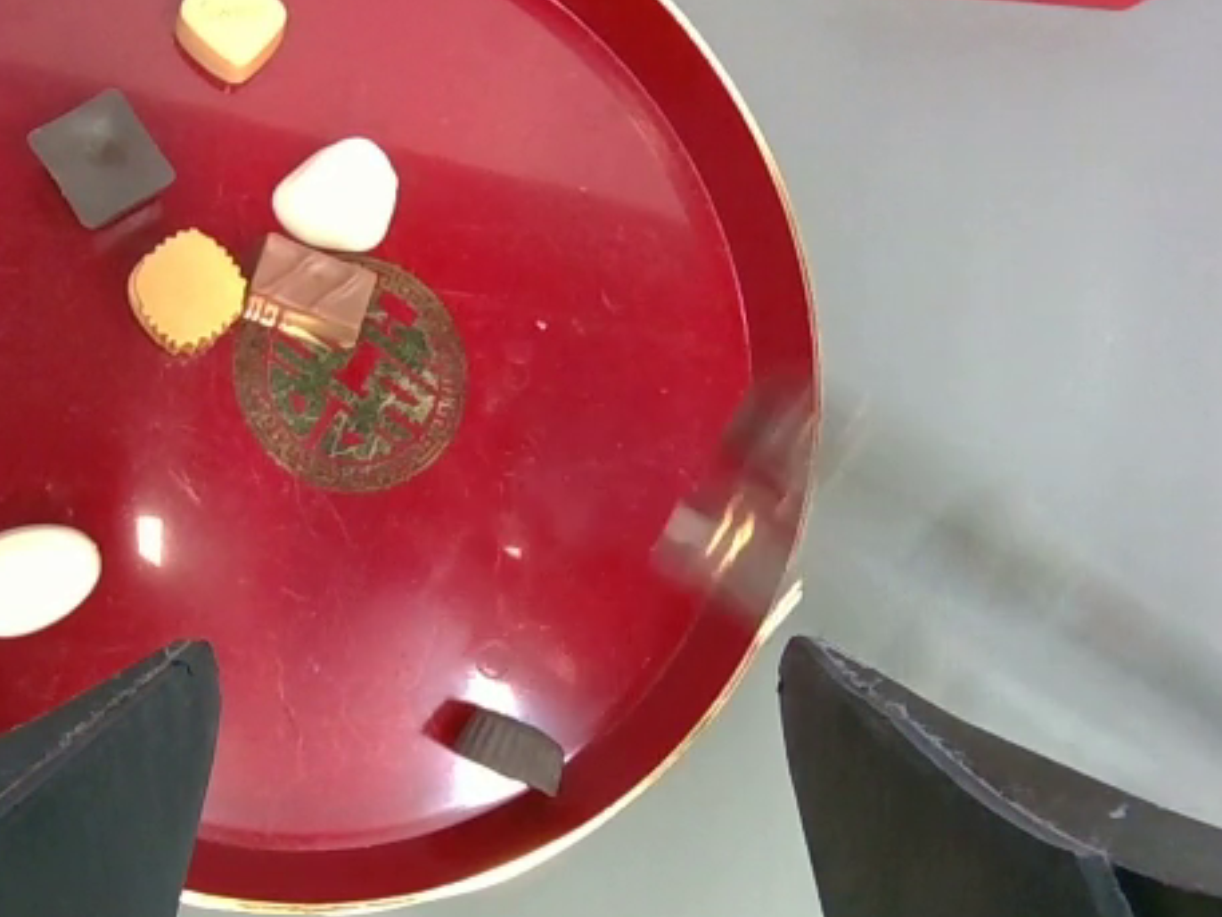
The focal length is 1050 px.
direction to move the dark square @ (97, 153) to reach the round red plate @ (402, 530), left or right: right
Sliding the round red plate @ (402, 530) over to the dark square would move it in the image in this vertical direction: up.
